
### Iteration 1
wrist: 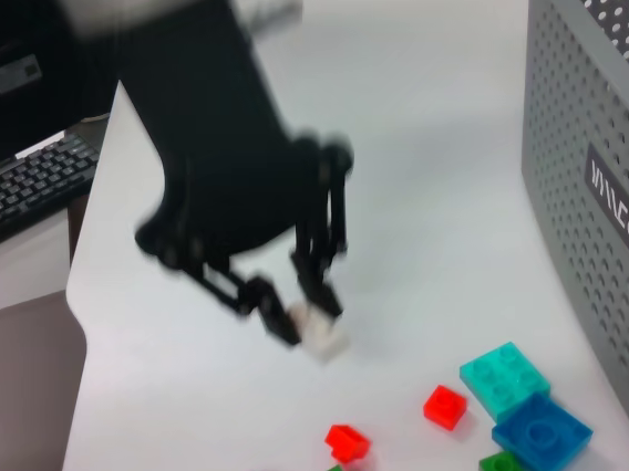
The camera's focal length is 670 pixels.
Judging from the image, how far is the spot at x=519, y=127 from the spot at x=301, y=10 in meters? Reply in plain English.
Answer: The vector from the spot at x=519, y=127 to the spot at x=301, y=10 has a length of 0.279m.
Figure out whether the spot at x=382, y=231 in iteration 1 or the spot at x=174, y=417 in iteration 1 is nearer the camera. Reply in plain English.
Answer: Looking at the spot at x=174, y=417 in iteration 1 and the spot at x=382, y=231 in iteration 1, what sits nearer the lens is the spot at x=174, y=417 in iteration 1.

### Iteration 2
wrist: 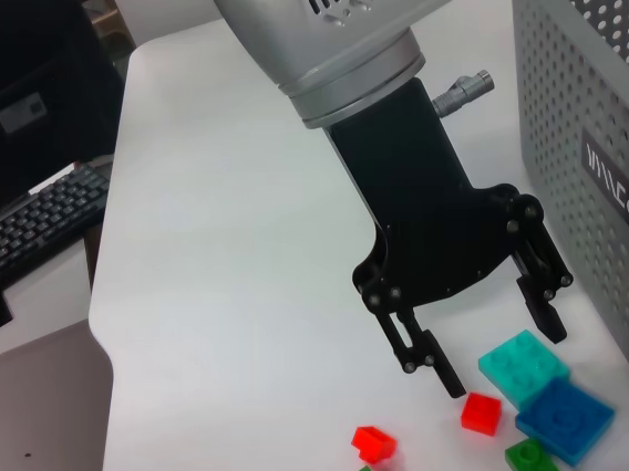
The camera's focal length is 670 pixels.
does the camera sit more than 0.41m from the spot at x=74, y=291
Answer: yes
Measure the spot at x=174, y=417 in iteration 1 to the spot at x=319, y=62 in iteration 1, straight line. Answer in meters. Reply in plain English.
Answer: Taking depth into account, the spot at x=174, y=417 in iteration 1 and the spot at x=319, y=62 in iteration 1 are 0.355m apart.
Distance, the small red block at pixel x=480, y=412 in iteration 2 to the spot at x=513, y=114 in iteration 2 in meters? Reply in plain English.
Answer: The distance from the small red block at pixel x=480, y=412 in iteration 2 to the spot at x=513, y=114 in iteration 2 is 0.247m.

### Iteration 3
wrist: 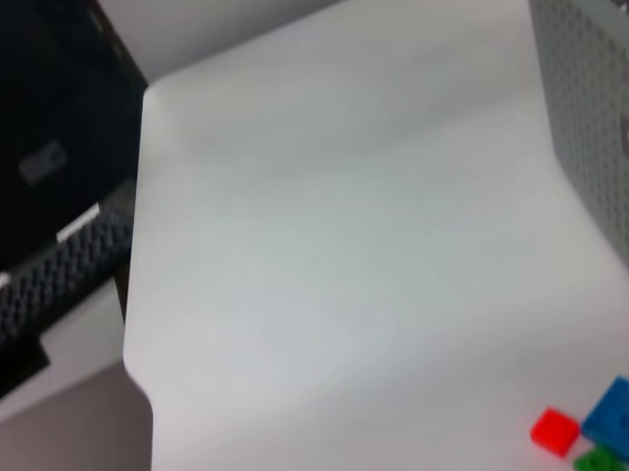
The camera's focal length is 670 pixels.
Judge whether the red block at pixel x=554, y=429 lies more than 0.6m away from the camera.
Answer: no

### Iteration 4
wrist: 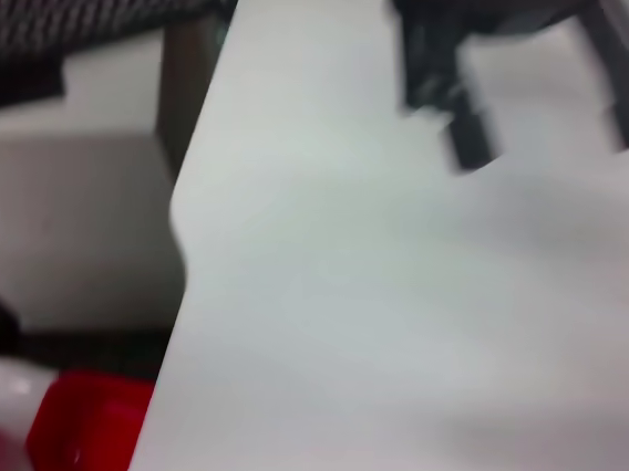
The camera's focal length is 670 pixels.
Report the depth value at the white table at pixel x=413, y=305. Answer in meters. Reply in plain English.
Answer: The white table at pixel x=413, y=305 is at a depth of 0.342m.

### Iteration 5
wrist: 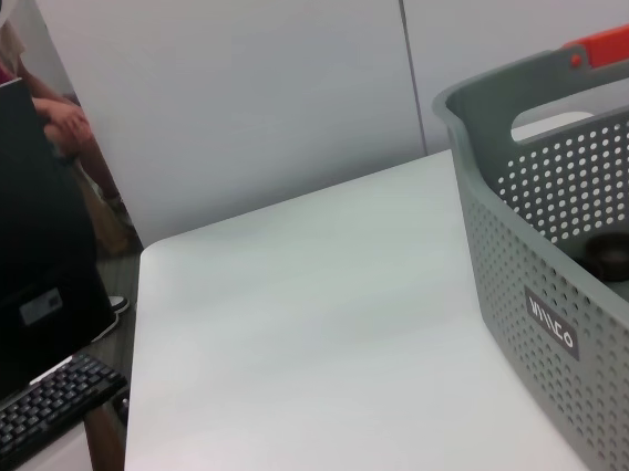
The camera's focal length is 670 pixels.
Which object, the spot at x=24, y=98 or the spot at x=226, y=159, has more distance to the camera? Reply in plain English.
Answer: From the camera's viewpoint, the farther of the spot at x=24, y=98 and the spot at x=226, y=159 is the spot at x=226, y=159.
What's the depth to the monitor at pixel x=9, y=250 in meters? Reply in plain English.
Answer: In camera coordinates, the monitor at pixel x=9, y=250 has a depth of 0.777m.
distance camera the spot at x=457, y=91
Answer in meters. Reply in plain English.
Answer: Relative to the camera, the spot at x=457, y=91 sits at a depth of 0.485m.
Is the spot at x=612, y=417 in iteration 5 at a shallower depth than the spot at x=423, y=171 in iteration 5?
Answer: yes
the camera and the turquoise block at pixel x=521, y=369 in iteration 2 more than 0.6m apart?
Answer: no
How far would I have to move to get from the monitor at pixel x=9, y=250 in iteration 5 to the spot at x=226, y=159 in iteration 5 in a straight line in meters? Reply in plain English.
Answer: The 3D distance between the monitor at pixel x=9, y=250 in iteration 5 and the spot at x=226, y=159 in iteration 5 comes to 0.274m.
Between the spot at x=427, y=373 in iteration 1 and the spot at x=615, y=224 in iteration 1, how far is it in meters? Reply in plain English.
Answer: distance from the spot at x=615, y=224 in iteration 1 to the spot at x=427, y=373 in iteration 1 is roughly 0.123m
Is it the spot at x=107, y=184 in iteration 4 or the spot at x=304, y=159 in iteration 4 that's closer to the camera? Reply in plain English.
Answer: Of the spot at x=107, y=184 in iteration 4 and the spot at x=304, y=159 in iteration 4, the one in front from the camera's view is the spot at x=304, y=159 in iteration 4.
